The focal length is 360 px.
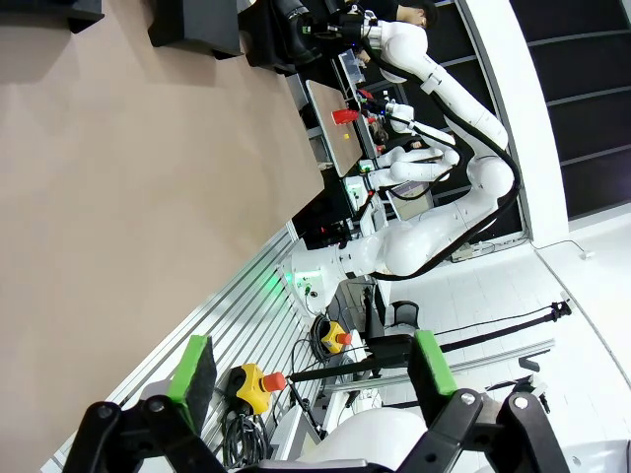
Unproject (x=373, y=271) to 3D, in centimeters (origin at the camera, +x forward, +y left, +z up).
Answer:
(101.7, -16.7, -8.5)

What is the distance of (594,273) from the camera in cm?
275.0

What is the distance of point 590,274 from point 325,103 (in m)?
2.957

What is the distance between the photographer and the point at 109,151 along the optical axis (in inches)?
14.49

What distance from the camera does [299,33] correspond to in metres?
0.841

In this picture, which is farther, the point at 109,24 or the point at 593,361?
the point at 593,361

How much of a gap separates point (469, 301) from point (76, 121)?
3616 mm

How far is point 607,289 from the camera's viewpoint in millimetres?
2457

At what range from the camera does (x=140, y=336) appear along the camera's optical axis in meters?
0.350

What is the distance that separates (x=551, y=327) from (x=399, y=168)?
6.314ft

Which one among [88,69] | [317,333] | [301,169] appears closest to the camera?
[88,69]

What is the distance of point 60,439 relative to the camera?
0.217 m

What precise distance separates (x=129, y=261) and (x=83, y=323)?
0.319 feet

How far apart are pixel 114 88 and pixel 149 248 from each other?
22.1cm

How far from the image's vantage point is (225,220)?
57.6 centimetres

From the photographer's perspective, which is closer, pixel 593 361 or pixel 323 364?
pixel 323 364

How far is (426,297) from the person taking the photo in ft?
12.338

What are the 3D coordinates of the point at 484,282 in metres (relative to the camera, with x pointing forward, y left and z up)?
(3.529, -1.819, -0.434)

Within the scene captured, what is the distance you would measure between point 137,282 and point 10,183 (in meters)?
0.181

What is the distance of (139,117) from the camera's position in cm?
42.9

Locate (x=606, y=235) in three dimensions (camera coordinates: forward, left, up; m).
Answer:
(3.146, -3.367, 0.079)

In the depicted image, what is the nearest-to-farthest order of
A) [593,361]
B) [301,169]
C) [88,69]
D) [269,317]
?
[88,69]
[269,317]
[301,169]
[593,361]

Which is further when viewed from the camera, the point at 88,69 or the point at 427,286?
the point at 427,286
